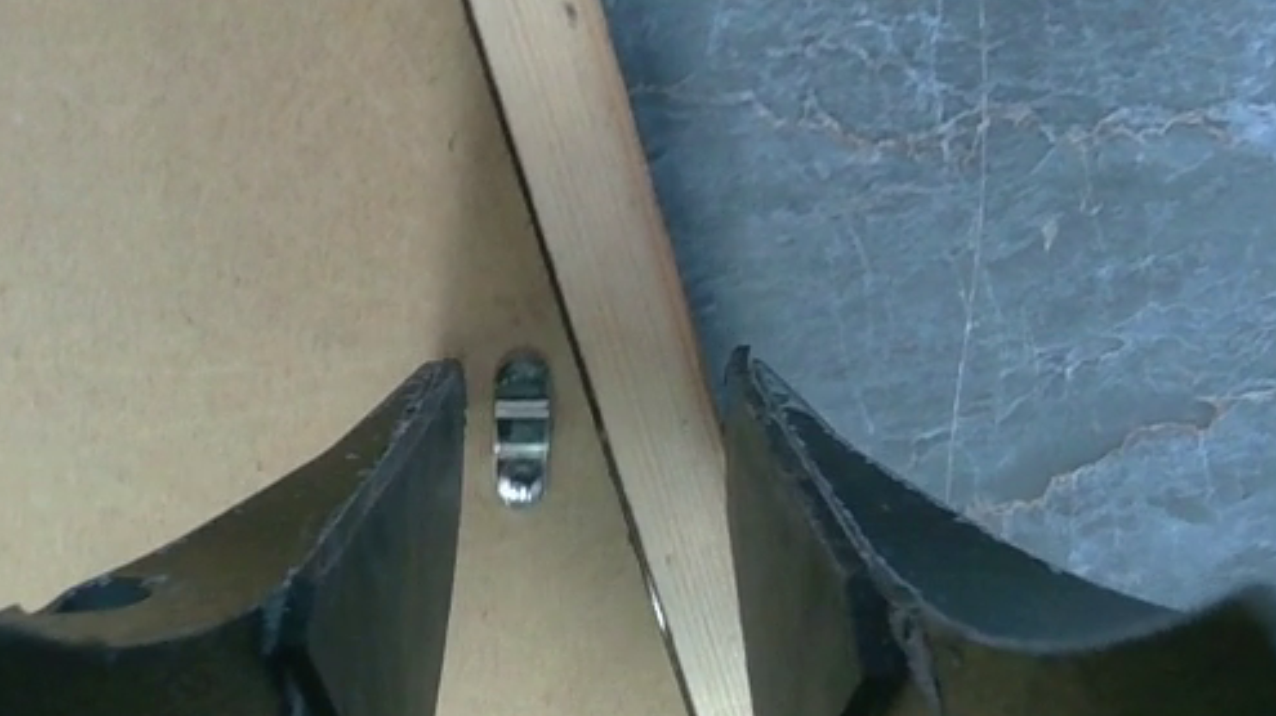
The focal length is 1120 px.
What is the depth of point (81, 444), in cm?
15.8
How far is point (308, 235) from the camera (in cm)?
15.4
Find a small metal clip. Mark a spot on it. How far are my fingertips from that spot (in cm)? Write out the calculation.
Where the fingertips would meet: at (591, 384), depth ≈ 15.0 cm
Small metal clip: at (522, 377), depth ≈ 16.0 cm
Ahead = object depth - fingertip depth = 16.0 - 15.0 = 1.0 cm
Right of the fingertips ≈ -1.0 cm
Down from the fingertips ≈ 0.0 cm
Distance = √(ahead² + right² + down²) = √(1.0² + (-1.0)² + 0.0²) = 1.4 cm
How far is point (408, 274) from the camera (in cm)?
15.6
